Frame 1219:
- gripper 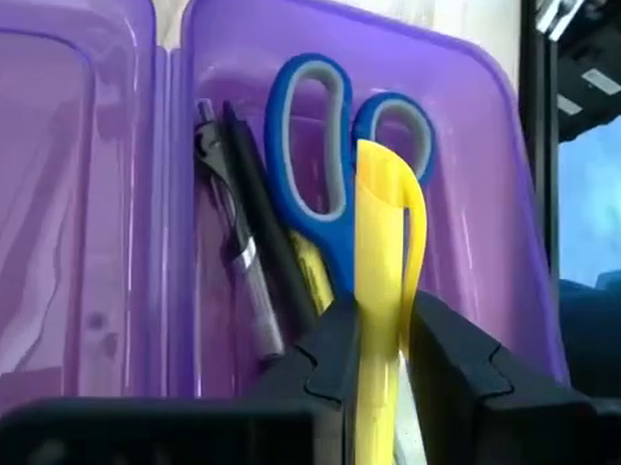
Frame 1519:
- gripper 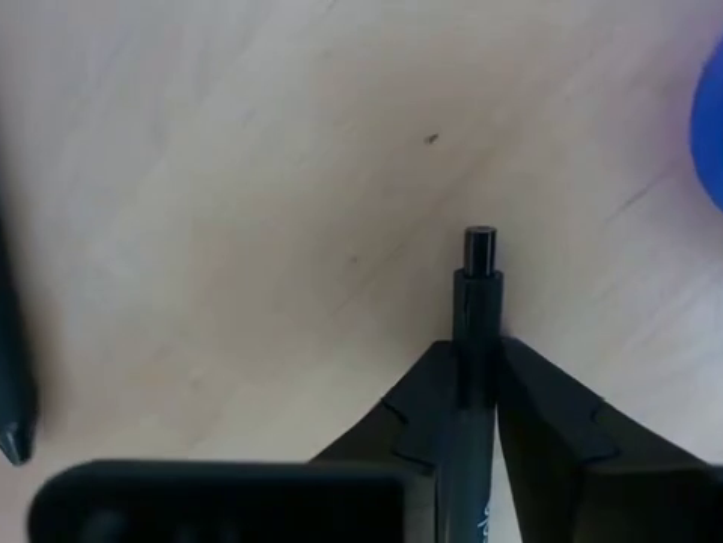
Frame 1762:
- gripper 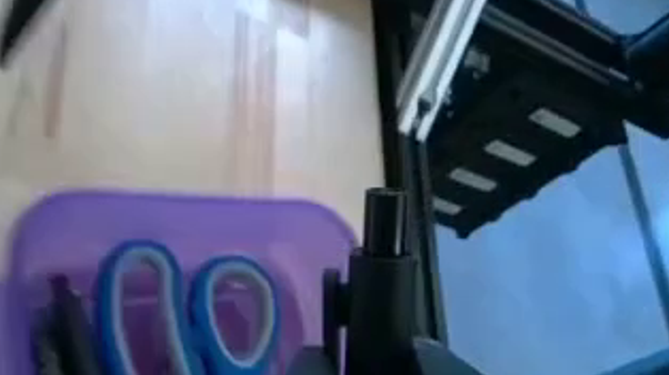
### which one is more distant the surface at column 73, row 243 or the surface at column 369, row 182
The surface at column 369, row 182.

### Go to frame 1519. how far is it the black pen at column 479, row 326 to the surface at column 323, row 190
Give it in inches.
1.6 inches.

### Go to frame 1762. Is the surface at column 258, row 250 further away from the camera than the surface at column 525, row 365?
No.

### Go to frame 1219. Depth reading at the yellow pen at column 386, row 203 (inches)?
3.9 inches.

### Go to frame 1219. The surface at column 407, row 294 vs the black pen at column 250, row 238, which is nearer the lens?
The surface at column 407, row 294.

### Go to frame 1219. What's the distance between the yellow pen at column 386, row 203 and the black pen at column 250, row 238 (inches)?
2.6 inches.

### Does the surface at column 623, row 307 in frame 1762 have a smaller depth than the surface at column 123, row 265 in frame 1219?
No.

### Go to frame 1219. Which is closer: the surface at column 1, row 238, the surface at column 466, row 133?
The surface at column 1, row 238.

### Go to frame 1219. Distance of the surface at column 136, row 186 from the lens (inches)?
6.1 inches.

